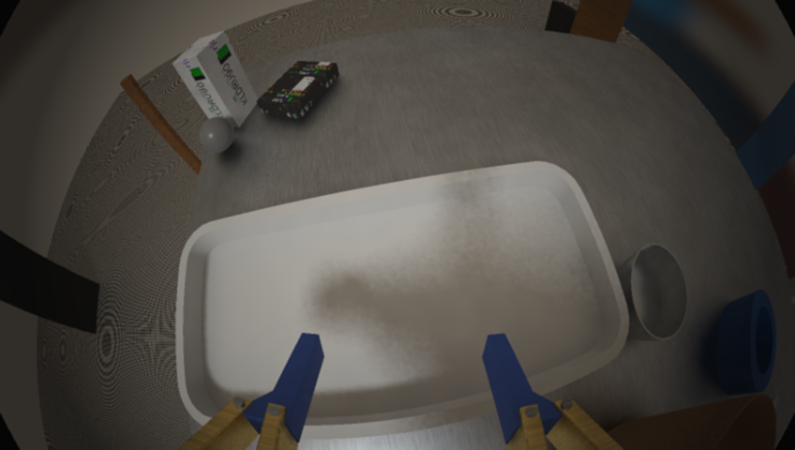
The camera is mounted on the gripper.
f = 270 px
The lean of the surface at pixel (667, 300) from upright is 11°.
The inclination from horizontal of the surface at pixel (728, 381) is 90°.
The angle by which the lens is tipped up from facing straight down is 26°.
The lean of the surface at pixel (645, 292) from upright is 90°.
